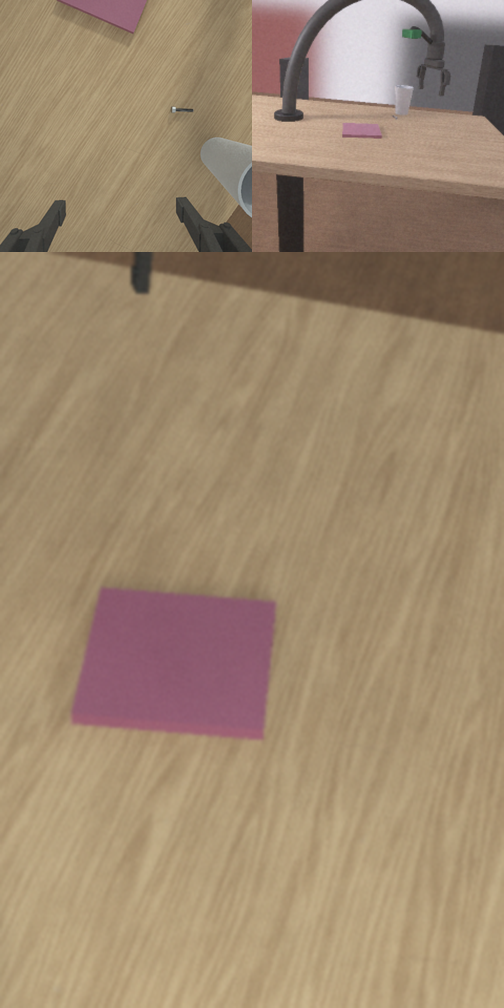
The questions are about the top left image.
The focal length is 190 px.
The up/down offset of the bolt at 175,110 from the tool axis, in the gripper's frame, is 3.0 inches up.
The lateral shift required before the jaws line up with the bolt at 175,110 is 3.0 inches right.
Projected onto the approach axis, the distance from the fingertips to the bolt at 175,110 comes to 3.9 inches.
